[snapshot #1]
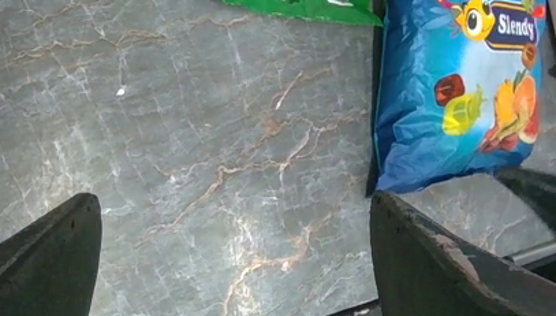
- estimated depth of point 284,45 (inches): 15.2
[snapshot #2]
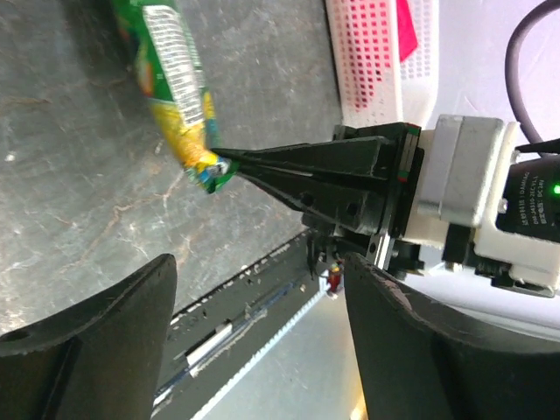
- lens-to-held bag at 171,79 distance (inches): 7.3
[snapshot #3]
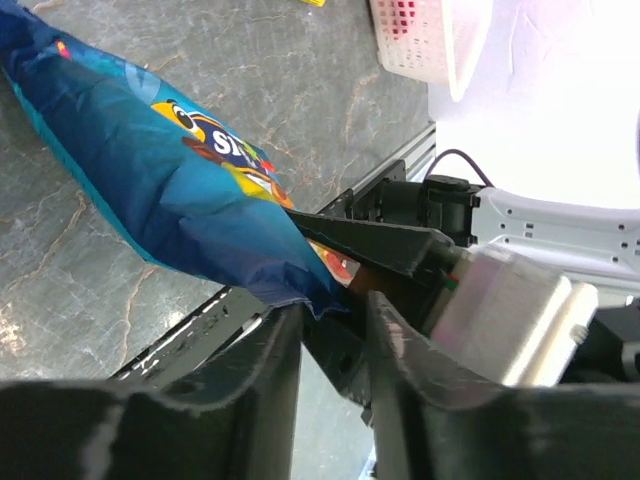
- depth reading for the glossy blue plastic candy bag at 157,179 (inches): 6.5
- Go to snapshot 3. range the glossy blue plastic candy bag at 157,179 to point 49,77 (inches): 2.6
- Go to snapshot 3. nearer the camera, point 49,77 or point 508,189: point 49,77
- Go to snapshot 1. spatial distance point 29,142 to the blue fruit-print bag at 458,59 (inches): 11.7
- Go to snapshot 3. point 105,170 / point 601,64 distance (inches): 30.0
